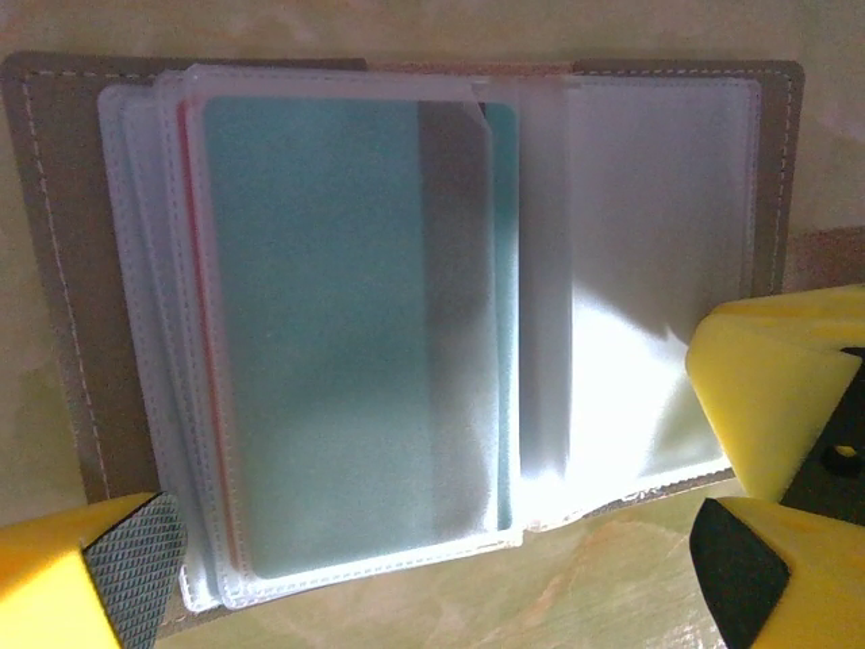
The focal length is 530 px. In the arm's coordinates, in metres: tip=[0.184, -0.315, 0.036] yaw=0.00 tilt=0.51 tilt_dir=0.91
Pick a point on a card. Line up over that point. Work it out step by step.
Card: pixel (337, 337)
Going straight down, the gripper lands at: (422, 469)
Error right in the picture ≈ -0.017 m
Error up in the picture ≈ 0.027 m
Picture right, in the arm's axes = (cos(yaw), sin(yaw)) = (cos(0.00), sin(0.00)) = (1.000, 0.000)
Picture up, in the arm's axes = (-sin(yaw), cos(yaw)) = (0.000, 1.000)
Move = error right × picture right + error up × picture up = -0.017 × (1.000, 0.000) + 0.027 × (0.000, 1.000) = (-0.017, 0.027) m
New position = tip + move = (0.184, -0.315) + (-0.017, 0.027) = (0.167, -0.288) m
Distance to move = √((-0.017)² + 0.027²) = 0.032 m
Lined up before the move (within 0.02 m)? 0.032 ≥ 0.02, so no
